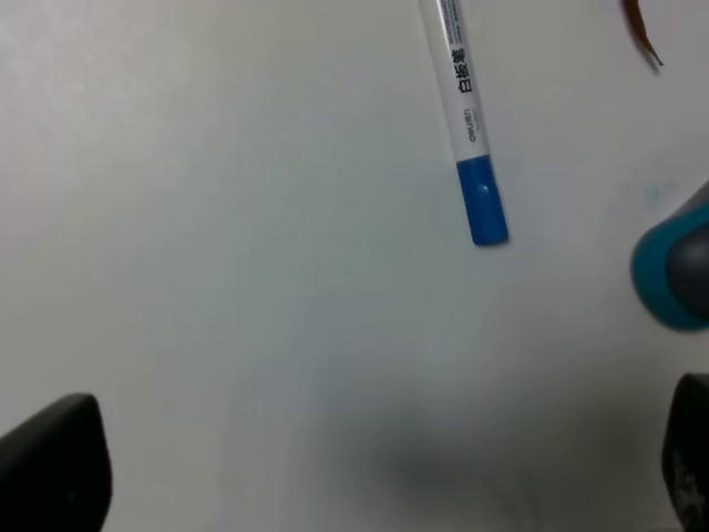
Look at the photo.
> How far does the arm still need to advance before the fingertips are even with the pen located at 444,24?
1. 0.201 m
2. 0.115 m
1. 0.201 m
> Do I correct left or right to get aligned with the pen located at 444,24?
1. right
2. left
1. right
